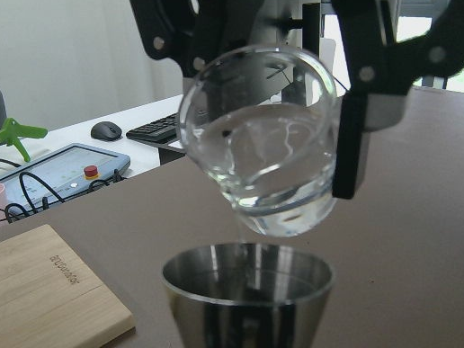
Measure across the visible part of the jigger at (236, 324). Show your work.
Actual size ≈ 6.0 cm
Opposite edges: (176, 324), (317, 324)
Apparent size = 317 - 176 = 141 px
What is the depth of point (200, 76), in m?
0.16
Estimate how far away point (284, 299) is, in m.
0.20
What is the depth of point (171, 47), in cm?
17.8
